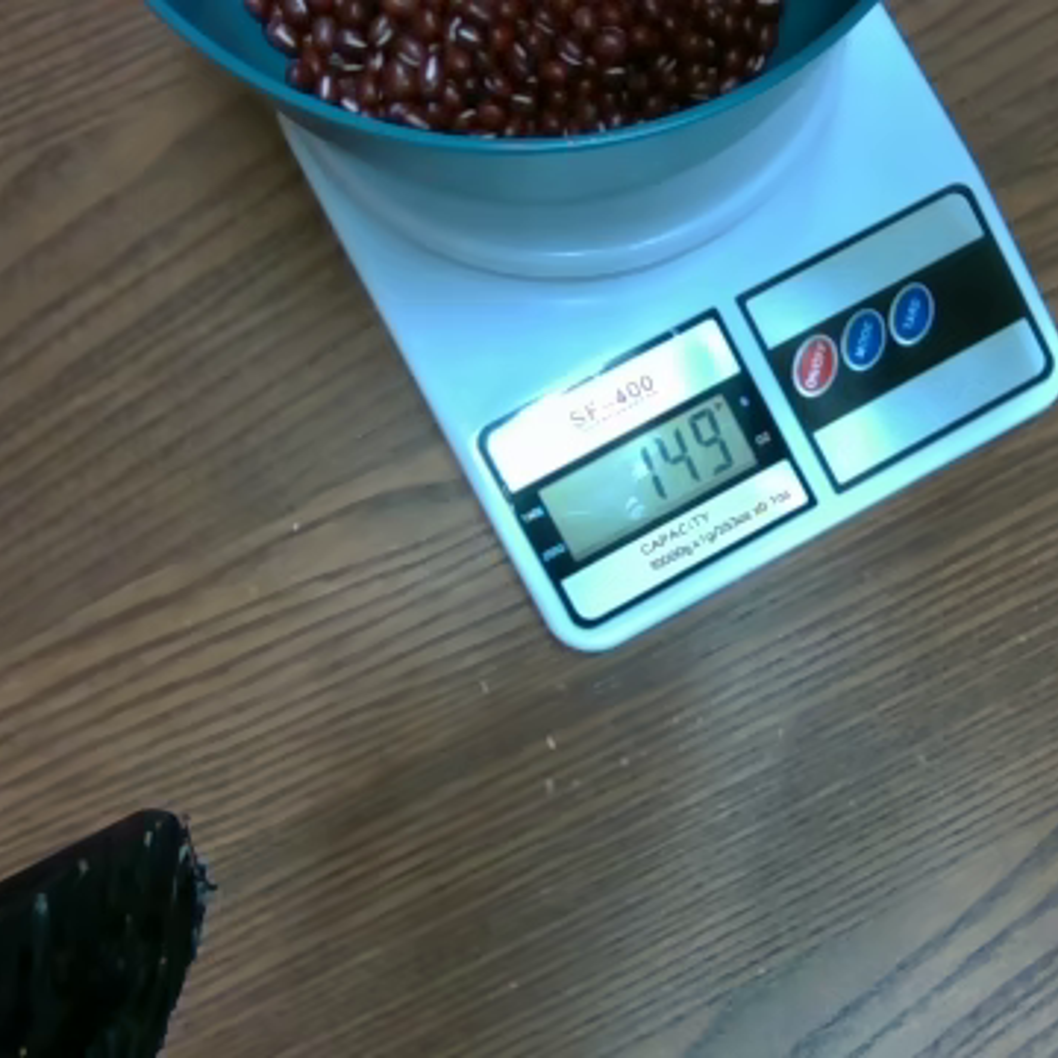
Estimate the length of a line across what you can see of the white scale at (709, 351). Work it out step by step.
True size ≈ 15.0 cm
Opposite edges: (428, 397), (948, 119)
Size in pixels = √((948 − 428)² + (397 − 119)²) = 590 px
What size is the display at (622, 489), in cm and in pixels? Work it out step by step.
True size ≈ 5.1 cm
Opposite edges: (557, 524), (739, 429)
Size in pixels = √((739 − 557)² + (524 − 429)²) = 205 px
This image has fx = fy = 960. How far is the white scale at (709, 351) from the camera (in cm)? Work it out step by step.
Depth = focal length × true size ÷ size in pixels = 960 × 15.0 ÷ 590 = 24.4 cm
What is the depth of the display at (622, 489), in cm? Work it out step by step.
Depth = focal length × true size ÷ size in pixels = 960 × 5.1 ÷ 205 = 23.9 cm
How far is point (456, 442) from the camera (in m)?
0.232
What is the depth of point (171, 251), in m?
0.253
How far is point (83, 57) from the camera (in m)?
0.256
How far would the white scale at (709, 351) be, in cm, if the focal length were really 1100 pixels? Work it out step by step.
Depth = focal length × true size ÷ size in pixels = 1100 × 15.0 ÷ 590 = 28.0 cm
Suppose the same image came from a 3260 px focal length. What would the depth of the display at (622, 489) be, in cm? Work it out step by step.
Depth = focal length × true size ÷ size in pixels = 3260 × 5.1 ÷ 205 = 81.1 cm
